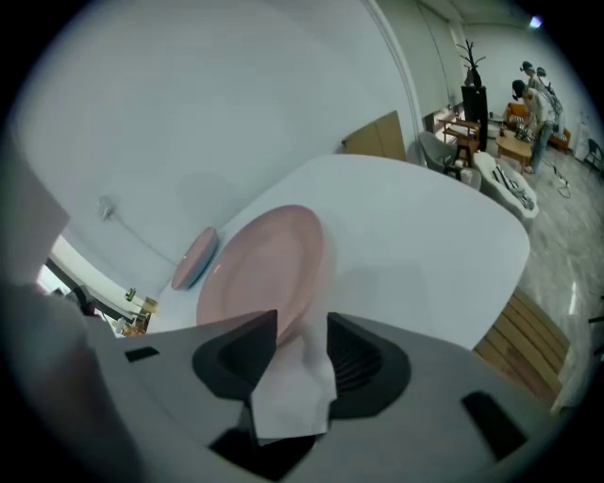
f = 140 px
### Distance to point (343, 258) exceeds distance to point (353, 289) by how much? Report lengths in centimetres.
3.1 centimeters

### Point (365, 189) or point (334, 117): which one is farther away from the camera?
Point (334, 117)

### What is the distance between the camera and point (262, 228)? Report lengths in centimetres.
27.6 centimeters

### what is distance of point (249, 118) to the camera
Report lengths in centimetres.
45.1 centimeters

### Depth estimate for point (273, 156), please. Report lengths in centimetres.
56.9 centimeters

